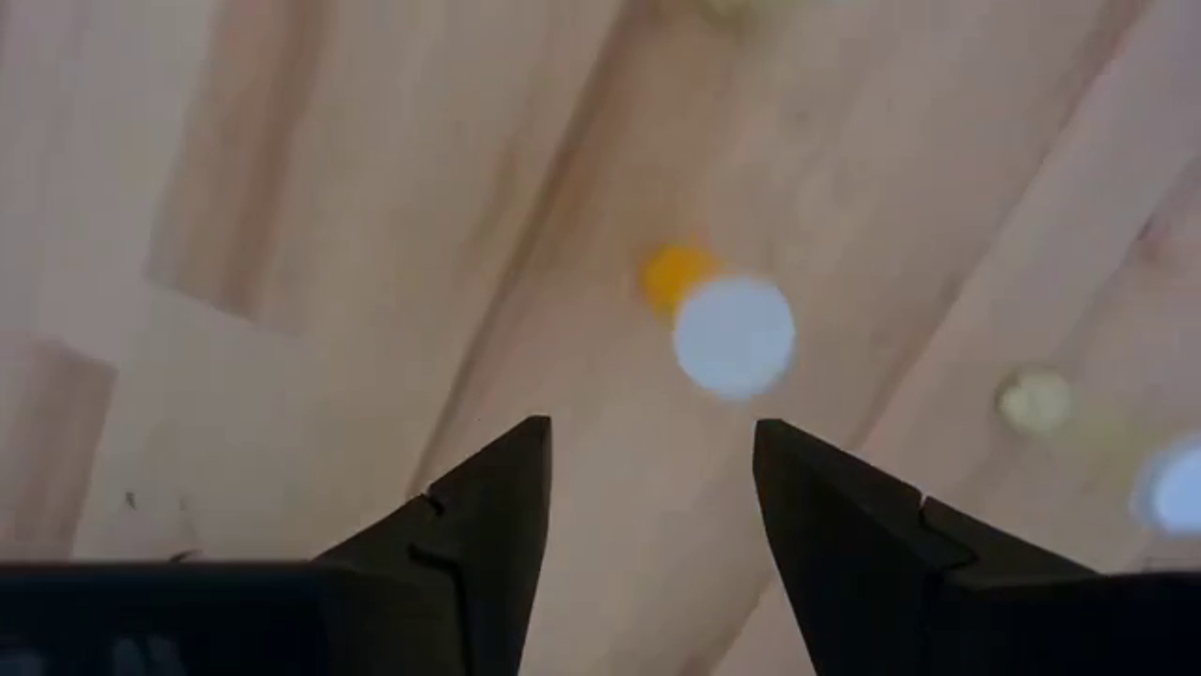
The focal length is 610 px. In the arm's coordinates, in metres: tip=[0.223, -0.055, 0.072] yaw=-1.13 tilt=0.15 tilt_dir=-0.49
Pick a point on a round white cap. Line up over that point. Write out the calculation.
Round white cap: at (1166, 504)
Where the gripper would land: (603, 329)
Error right in the image ~ 0.244 m
Error up in the image ~ -0.089 m
Image right, in the arm's axes = (cos(yaw), sin(yaw)) = (cos(-1.13), sin(-1.13)) = (0.427, -0.904)
Image up, in the arm's axes = (-sin(yaw), cos(yaw)) = (0.904, 0.427)
Move = error right * image right + error up * image up = 0.244 * (0.427, -0.904) + (-0.089) * (0.904, 0.427) = (0.024, -0.259) m
New position = tip + move = (0.223, -0.055) + (0.024, -0.259) = (0.247, -0.314) m
Distance to move = sqrt(0.024**2 + (-0.259)**2) = 0.260 m
Already lined up (within 0.02 m)? 0.260 >= 0.02, so no
